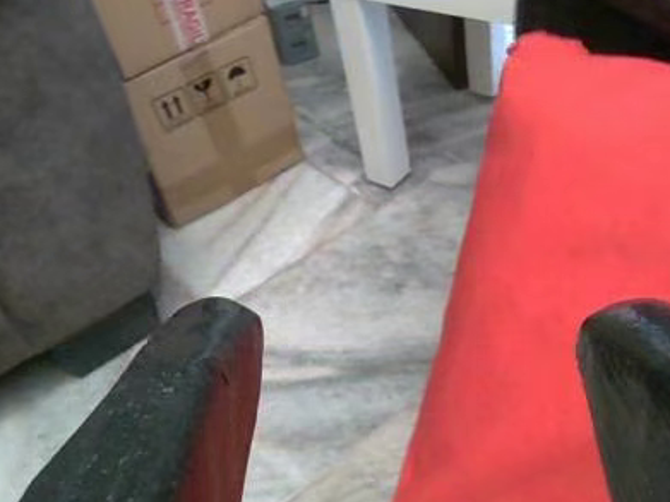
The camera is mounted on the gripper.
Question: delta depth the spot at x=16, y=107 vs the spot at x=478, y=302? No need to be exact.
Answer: 31 centimeters

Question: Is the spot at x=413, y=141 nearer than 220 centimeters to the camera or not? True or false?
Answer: true

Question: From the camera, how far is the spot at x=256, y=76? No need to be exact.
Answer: 95 centimeters

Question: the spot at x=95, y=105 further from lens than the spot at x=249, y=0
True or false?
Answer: false

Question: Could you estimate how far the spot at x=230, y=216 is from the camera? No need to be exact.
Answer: 98 centimeters

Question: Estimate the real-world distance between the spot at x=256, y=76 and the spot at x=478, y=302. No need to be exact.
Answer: 70 centimeters

